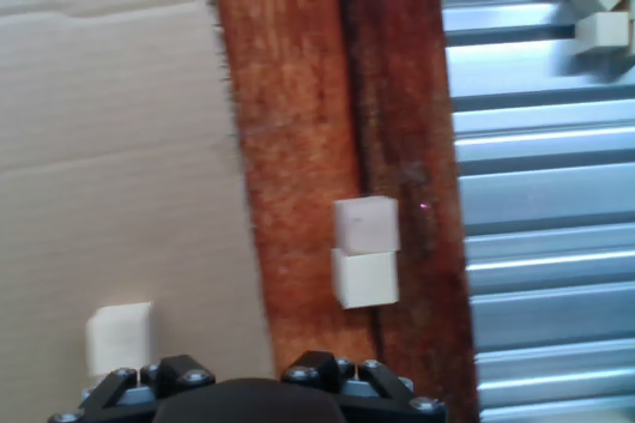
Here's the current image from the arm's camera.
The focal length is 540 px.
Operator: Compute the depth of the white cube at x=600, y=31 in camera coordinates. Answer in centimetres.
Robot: The white cube at x=600, y=31 sits about 31.7 centimetres away.
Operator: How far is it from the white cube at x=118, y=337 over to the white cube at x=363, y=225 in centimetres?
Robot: Straight line: 15.1 centimetres.
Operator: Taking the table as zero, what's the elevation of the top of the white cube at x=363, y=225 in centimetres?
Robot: Its top is 3.0 centimetres up.
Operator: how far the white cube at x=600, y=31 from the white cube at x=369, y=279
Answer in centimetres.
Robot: approx 19.9 centimetres
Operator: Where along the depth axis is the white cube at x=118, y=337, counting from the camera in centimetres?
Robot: It's 29.9 centimetres away.
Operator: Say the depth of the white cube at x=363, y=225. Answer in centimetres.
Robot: That's 31.0 centimetres.
